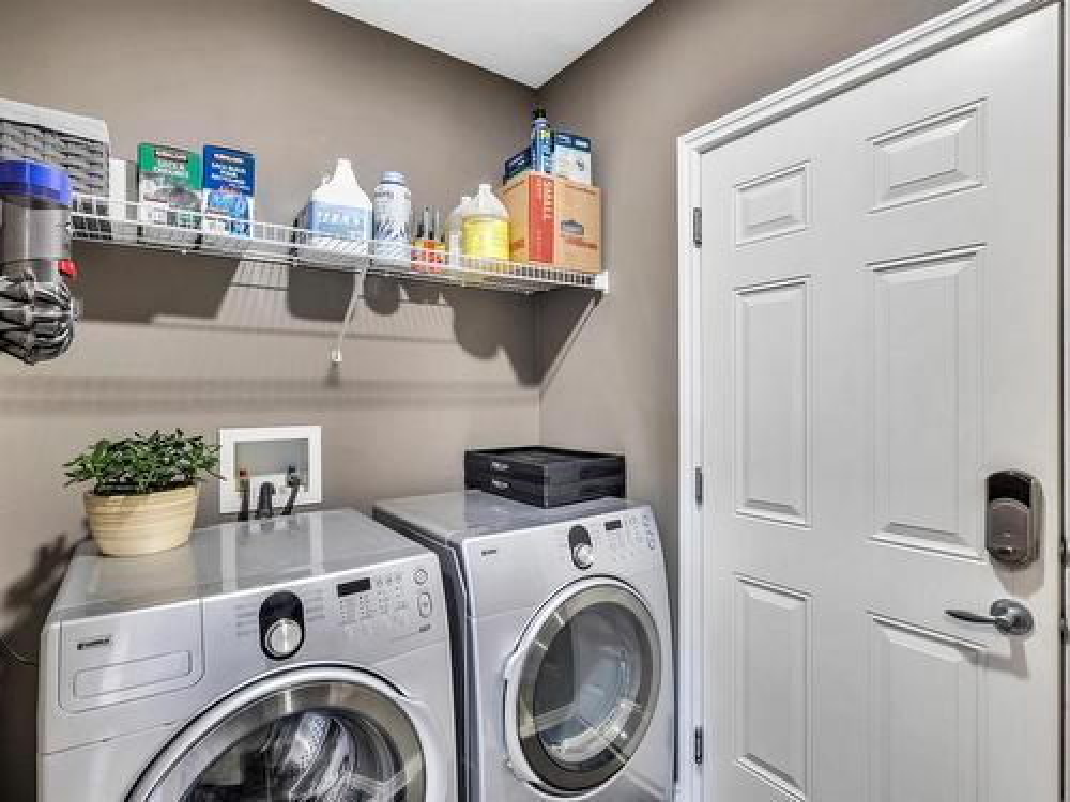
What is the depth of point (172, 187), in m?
1.448
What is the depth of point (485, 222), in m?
1.921
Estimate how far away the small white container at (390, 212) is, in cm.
172.8
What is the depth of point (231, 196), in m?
1.530
